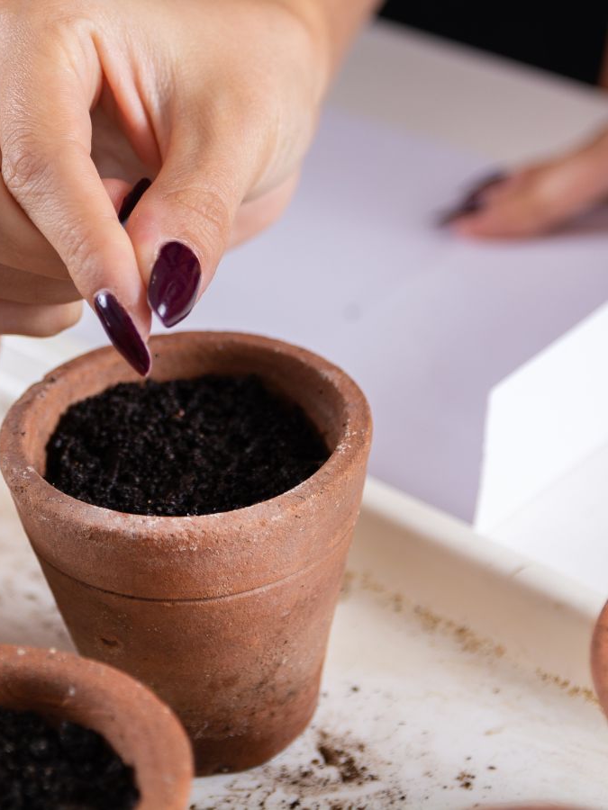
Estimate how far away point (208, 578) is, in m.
0.499
